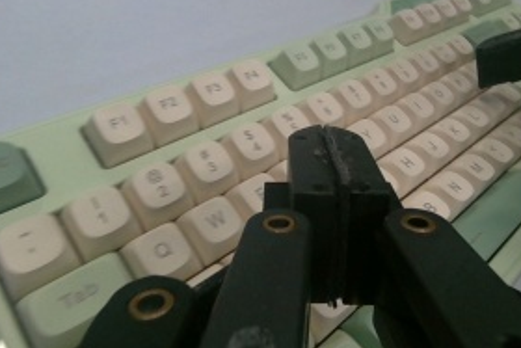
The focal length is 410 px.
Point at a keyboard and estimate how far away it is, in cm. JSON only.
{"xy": [101, 198], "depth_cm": 11.9}
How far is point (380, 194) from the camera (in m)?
0.077
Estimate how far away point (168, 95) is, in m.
0.146
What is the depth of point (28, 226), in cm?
10.9
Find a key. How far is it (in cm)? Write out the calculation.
Position in the image: (30, 248)
Opposite edges: (15, 224), (46, 281)
Span in the image = sqrt((46 - 15)^2 + (281 - 224)^2) = 65 px
Real span: about 1.8 cm
Depth = focal length * real span / span in the image = 410 * 1.8 / 65 = 11.4 cm
